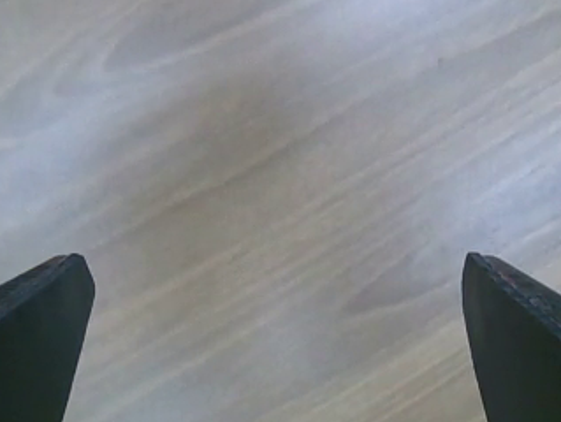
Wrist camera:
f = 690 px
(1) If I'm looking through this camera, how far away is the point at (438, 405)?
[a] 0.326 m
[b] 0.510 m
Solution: a
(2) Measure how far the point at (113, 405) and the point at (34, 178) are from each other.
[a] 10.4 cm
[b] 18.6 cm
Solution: a
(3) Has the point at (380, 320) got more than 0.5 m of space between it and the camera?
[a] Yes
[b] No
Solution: b
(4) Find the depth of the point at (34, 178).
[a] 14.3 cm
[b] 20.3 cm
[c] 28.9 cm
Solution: c
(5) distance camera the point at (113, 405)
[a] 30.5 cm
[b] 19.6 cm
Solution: a
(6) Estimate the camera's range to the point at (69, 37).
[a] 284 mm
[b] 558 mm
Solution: a
